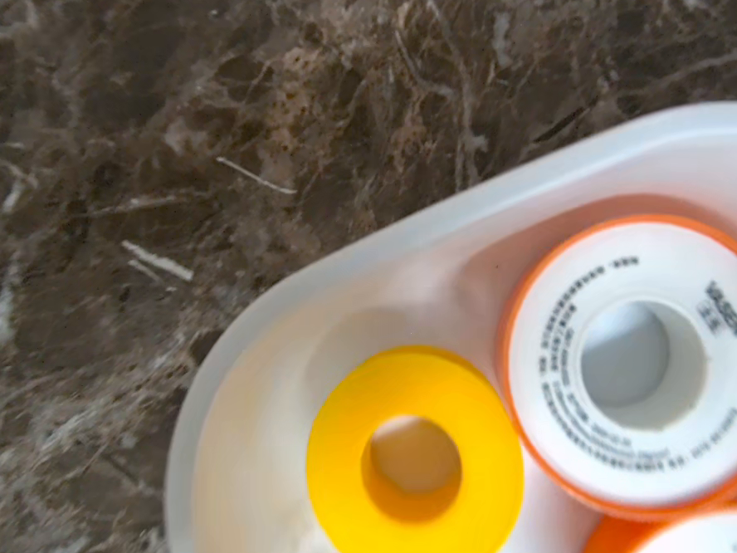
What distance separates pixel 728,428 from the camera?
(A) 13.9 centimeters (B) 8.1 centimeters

A

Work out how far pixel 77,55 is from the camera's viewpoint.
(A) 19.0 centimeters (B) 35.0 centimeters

A

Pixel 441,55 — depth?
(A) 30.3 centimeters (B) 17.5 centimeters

B

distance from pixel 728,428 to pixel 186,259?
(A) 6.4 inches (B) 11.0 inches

A

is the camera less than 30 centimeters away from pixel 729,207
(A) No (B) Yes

B

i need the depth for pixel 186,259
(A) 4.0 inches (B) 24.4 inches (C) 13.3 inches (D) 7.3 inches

D

